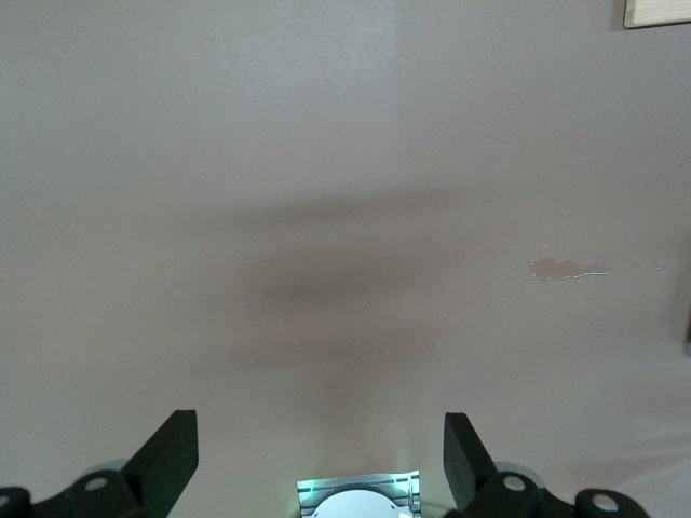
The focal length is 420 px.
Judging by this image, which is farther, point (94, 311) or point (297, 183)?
point (94, 311)

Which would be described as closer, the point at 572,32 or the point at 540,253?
the point at 572,32

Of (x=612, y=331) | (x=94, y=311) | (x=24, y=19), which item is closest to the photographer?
(x=24, y=19)

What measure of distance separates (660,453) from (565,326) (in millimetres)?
306

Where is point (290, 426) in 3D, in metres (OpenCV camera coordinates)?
(-0.085, 0.241, 0.616)

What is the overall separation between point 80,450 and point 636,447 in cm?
85.4

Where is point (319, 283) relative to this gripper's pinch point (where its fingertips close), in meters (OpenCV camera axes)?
(-0.028, -0.037, 0.375)

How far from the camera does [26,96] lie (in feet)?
1.475

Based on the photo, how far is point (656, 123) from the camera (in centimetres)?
49.1

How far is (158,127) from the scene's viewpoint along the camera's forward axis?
467mm

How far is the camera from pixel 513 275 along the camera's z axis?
1.801ft

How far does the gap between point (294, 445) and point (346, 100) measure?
0.490 meters

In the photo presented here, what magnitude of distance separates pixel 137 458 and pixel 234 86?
426 millimetres

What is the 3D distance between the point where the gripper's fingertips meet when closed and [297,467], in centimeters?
54.7

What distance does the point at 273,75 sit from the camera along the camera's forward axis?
1.489 ft

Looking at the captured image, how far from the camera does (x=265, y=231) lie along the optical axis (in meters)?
0.513

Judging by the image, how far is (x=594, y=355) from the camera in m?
0.597

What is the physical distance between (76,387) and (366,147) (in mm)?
512

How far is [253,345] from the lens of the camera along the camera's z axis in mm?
566

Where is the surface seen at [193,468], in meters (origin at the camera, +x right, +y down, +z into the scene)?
(-0.055, 0.073, 0.147)

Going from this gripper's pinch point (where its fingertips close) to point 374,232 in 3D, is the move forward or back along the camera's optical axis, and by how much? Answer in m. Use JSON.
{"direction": "forward", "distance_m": 0.356}

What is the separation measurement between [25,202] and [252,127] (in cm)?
28.4

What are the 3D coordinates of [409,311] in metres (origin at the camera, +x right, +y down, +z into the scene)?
(0.081, 0.064, 0.559)

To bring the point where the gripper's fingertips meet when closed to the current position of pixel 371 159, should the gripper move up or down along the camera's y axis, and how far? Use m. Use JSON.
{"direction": "up", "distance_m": 0.185}

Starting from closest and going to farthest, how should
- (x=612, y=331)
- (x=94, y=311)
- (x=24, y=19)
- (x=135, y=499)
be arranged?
(x=135, y=499), (x=24, y=19), (x=94, y=311), (x=612, y=331)

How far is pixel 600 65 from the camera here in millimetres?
466

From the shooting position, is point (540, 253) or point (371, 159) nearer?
point (371, 159)
